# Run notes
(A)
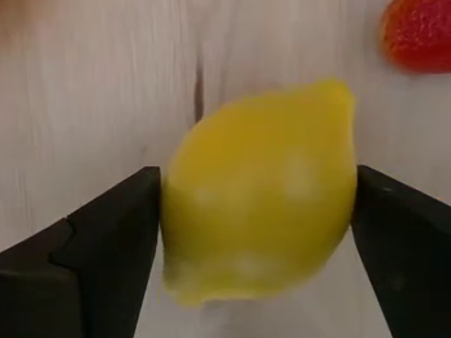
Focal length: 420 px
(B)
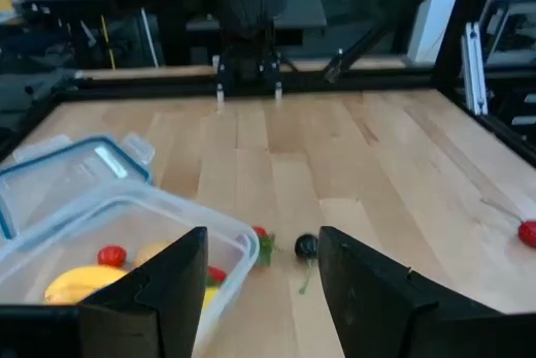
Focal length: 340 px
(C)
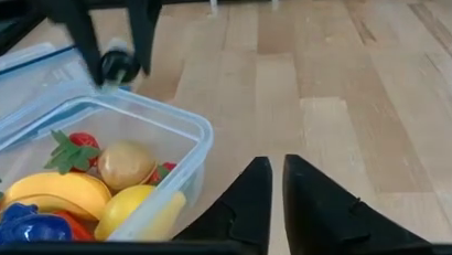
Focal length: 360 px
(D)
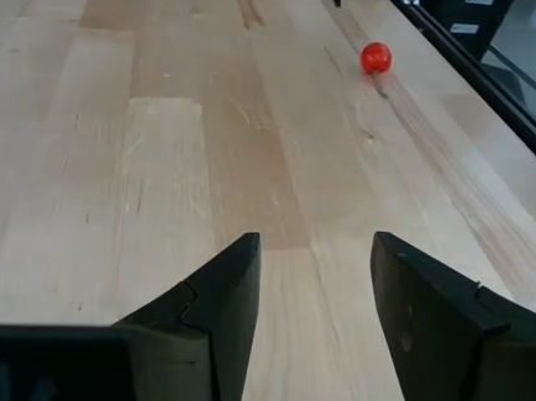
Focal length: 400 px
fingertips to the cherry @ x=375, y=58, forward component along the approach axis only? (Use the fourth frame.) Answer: roughly 247 millimetres
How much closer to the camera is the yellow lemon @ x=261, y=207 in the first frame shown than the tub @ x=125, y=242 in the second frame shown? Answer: 247 millimetres
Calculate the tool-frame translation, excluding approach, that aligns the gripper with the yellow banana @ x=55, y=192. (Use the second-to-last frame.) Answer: left 148 millimetres / down 87 millimetres
